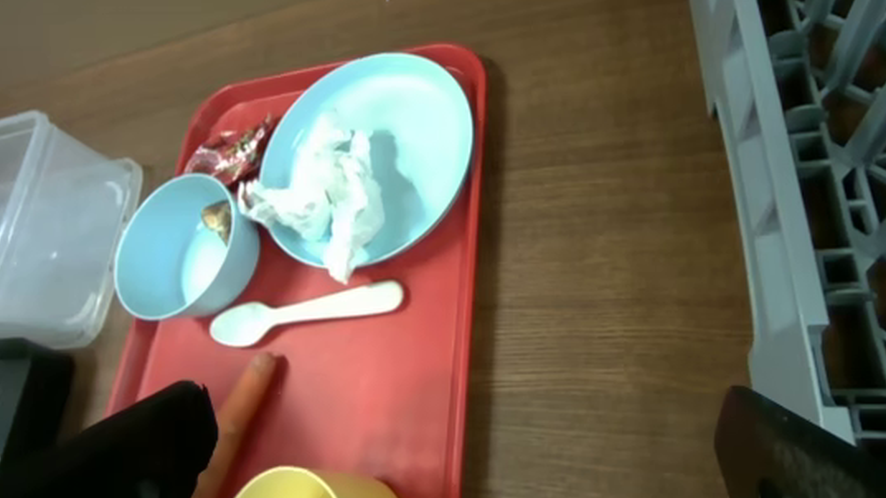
how far is the grey rack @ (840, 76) off the gripper line vertically in the hand cam
Report lengths in inches.
0.7 in up
How far from the camera would you say the candy wrapper @ (225, 157) is?
A: 18.8 in
B: 39.1 in
A: 18.8 in
how much to nudge the hand left or right for the grey rack
A: 8.4 in right
B: 8.4 in left
A: 8.4 in right
Distance from the jaw tips to the plate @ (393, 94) along the approach axis?
A: 14.7 in
B: 42.8 in
C: 25.0 in
D: 8.6 in
A: 14.7 in
Could you estimate how far the spoon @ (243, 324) is from the fingertips of the gripper?
A: 13.8 in
B: 20.0 in
A: 13.8 in
if the hand moves 4 in straight ahead, does it still fall short of the grey rack
A: No
B: Yes
B: Yes
